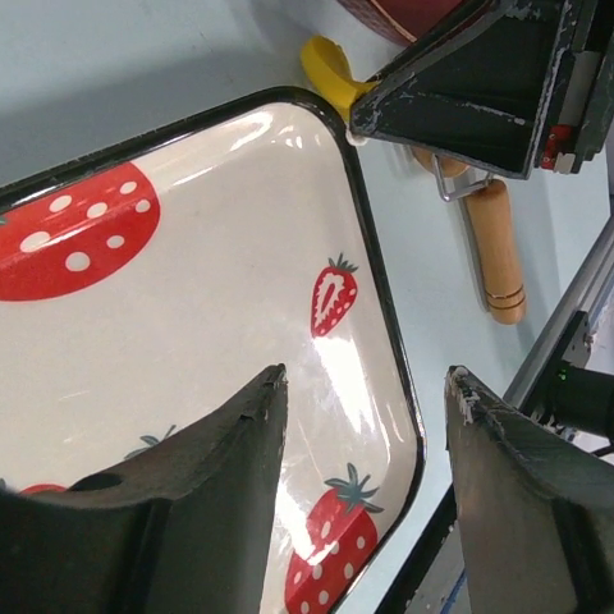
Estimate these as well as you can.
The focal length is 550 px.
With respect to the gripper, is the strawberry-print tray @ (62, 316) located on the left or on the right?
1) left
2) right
1
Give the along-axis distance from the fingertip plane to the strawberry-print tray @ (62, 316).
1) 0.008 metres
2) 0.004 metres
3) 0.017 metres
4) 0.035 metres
4
